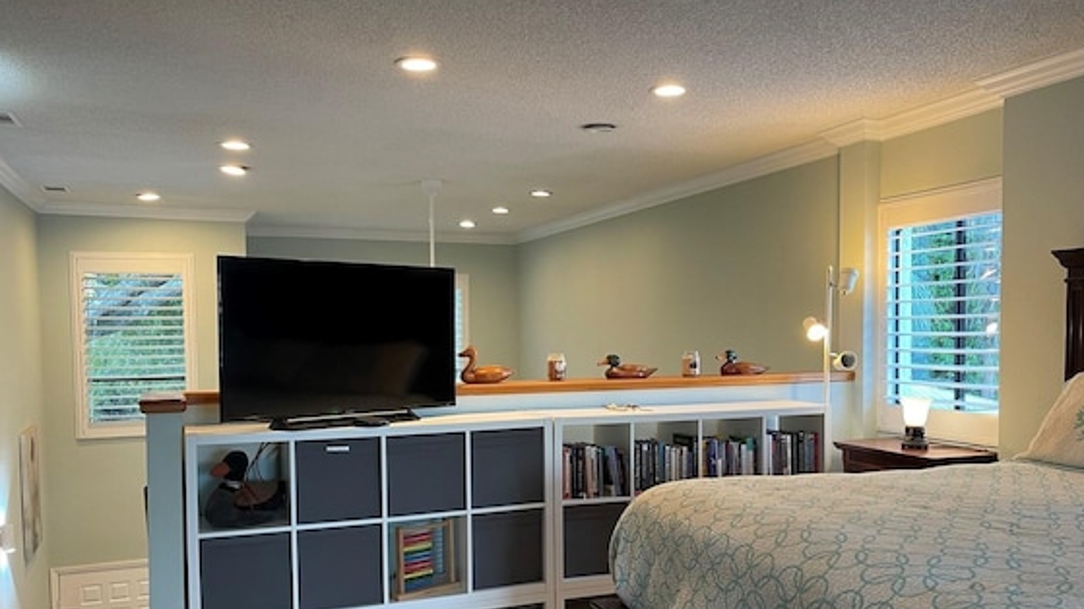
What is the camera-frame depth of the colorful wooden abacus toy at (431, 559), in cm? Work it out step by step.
Edge pixels: (427, 520), (427, 596)
Actual span across the view ≈ 33.0 cm
Span in pixels = 596 - 520 = 76 px
Focal length ≈ 880 px
Depth = focal length · actual span / span in pixels = 880 · 33.0 / 76 = 382.1 cm
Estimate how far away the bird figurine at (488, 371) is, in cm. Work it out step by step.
Edge pixels: (460, 351), (506, 380)
Actual span across the view ≈ 26.4 cm
Span in pixels = √((506 - 460)² + (380 - 351)²) = 54 px
Depth = focal length · actual span / span in pixels = 880 · 26.4 / 54 = 430.2 cm
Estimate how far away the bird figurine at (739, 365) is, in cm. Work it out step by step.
Edge pixels: (719, 367), (767, 368)
Actual span across the view ≈ 26.2 cm
Span in pixels = √((767 - 719)² + (368 - 367)²) = 48 px
Depth = focal length · actual span / span in pixels = 880 · 26.2 / 48 = 480.3 cm
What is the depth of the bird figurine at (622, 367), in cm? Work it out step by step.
Edge pixels: (601, 367), (655, 367)
Actual span across the view ≈ 27.9 cm
Span in pixels = 655 - 601 = 54 px
Depth = focal length · actual span / span in pixels = 880 · 27.9 / 54 = 454.7 cm
